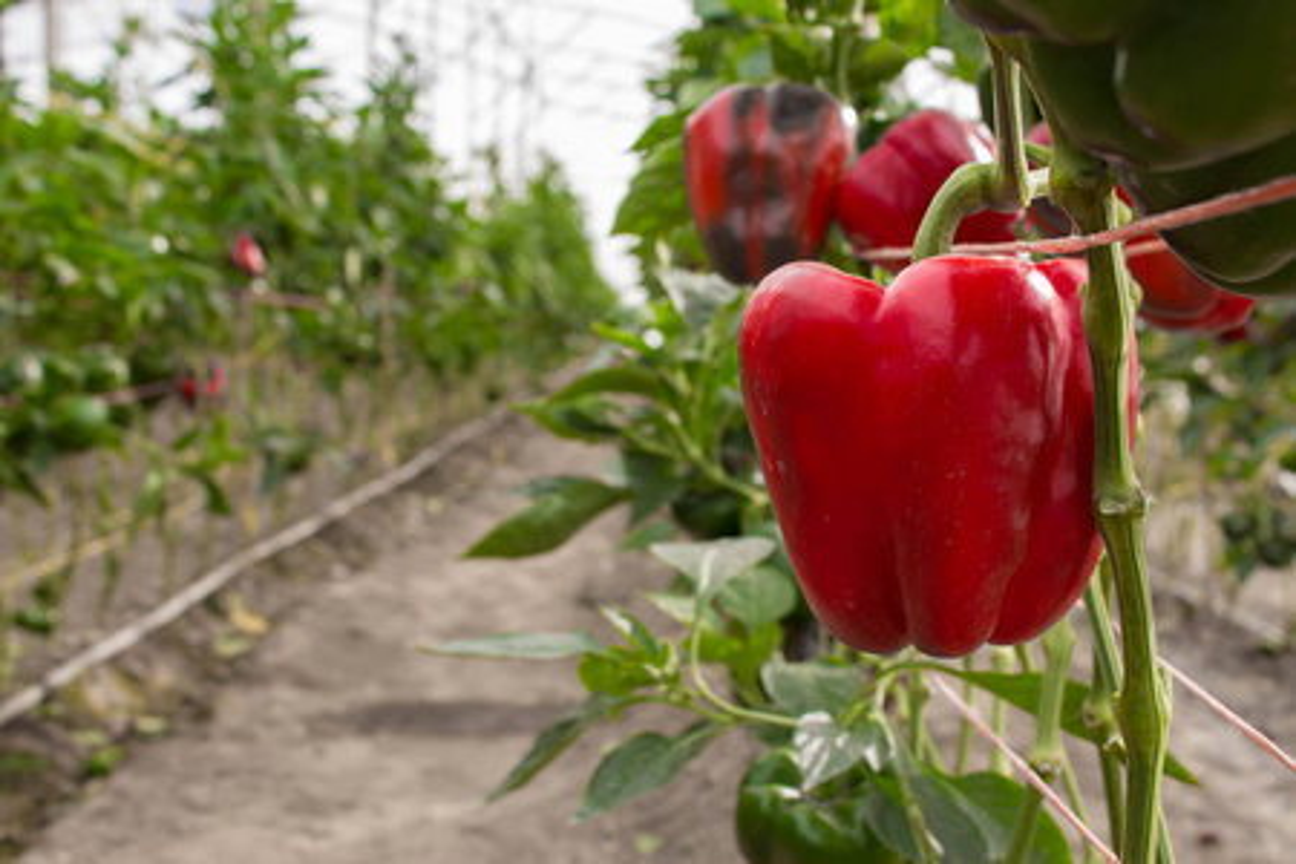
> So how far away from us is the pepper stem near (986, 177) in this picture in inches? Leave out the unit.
13.0
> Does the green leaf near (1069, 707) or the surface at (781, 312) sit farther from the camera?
green leaf near (1069, 707)
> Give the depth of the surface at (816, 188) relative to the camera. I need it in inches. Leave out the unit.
20.6
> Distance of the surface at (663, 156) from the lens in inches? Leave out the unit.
23.9
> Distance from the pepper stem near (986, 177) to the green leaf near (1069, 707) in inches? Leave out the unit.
7.9
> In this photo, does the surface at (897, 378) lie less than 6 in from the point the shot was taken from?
No
